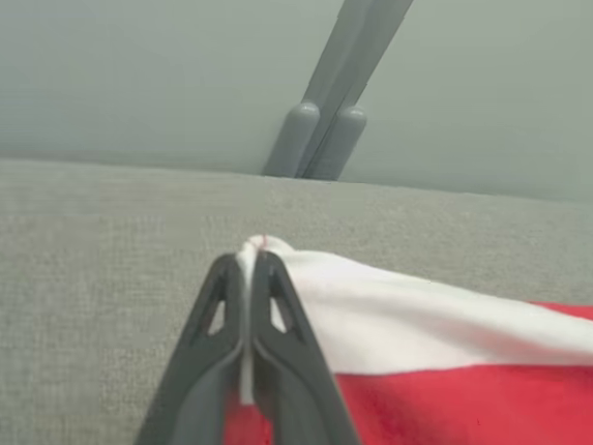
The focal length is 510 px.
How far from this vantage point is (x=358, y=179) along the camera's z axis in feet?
2.42

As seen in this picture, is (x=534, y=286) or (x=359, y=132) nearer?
(x=534, y=286)

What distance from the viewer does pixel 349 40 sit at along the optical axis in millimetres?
561

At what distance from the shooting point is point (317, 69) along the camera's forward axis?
579 mm

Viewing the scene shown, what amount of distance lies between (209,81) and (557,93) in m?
0.46

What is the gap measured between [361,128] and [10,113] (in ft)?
1.36

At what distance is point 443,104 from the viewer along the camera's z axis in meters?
0.67

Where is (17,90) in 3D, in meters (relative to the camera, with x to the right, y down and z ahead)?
(-0.288, -0.138, 0.492)

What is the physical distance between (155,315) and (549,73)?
62.6 centimetres

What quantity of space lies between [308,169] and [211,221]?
42.4 centimetres

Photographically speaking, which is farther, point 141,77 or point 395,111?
point 395,111

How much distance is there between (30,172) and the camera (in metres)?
0.26

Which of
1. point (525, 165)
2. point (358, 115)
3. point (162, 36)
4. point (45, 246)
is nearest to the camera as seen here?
point (45, 246)

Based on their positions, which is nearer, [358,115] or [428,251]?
[428,251]

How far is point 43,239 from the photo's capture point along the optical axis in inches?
9.02

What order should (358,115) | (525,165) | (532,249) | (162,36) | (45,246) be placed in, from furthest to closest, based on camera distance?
(525,165) > (358,115) > (162,36) > (532,249) > (45,246)

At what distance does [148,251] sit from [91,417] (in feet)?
0.29

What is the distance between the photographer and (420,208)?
36.0 cm

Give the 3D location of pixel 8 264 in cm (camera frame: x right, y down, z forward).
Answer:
(-13.0, 1.9, 21.3)

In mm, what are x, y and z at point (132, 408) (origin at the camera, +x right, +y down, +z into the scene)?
(-64, 73, 189)

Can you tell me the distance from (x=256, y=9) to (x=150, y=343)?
15.42 inches

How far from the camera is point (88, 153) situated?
574 millimetres

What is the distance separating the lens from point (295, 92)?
1.945 feet
